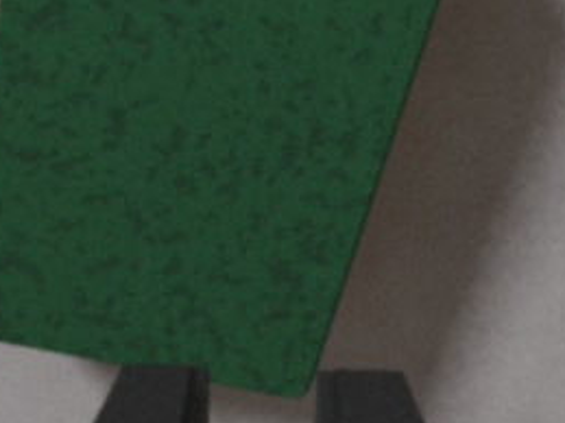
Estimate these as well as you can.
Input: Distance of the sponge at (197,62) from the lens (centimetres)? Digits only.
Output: 19.1
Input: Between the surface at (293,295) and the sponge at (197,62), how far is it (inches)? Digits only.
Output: 1.9
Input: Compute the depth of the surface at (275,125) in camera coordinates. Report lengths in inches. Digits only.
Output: 7.8
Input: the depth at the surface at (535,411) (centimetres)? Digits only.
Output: 26.2
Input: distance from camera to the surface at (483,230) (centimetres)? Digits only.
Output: 23.9
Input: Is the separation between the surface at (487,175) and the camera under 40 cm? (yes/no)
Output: Yes.
